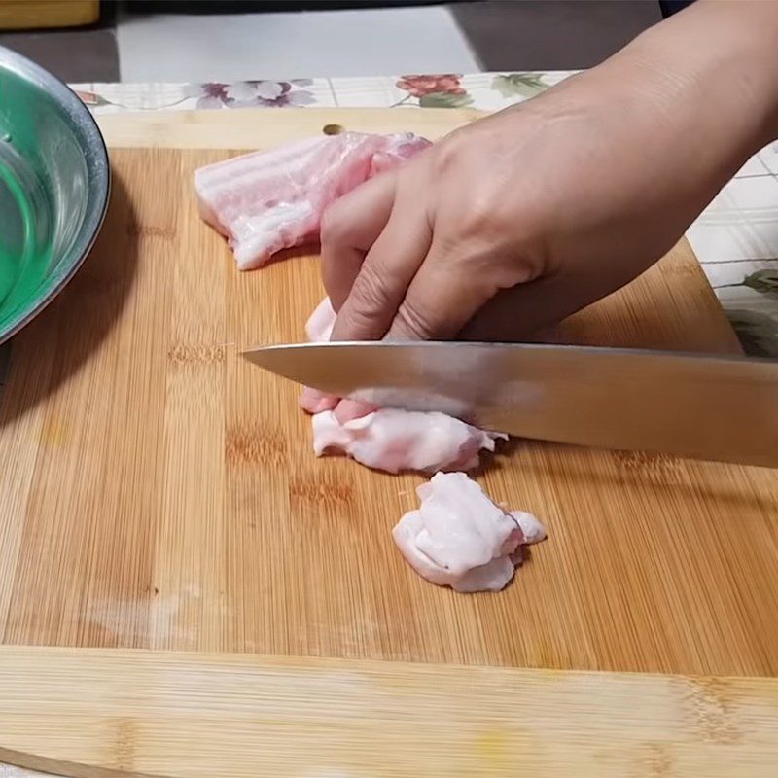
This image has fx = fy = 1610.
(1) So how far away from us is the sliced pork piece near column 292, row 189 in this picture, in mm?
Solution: 709 mm
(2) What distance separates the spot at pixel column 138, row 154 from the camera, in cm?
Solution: 73.5 cm
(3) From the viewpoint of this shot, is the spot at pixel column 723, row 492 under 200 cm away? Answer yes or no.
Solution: yes
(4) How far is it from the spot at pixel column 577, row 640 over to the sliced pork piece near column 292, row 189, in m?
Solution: 0.249 m
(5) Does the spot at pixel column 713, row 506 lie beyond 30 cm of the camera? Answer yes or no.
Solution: yes
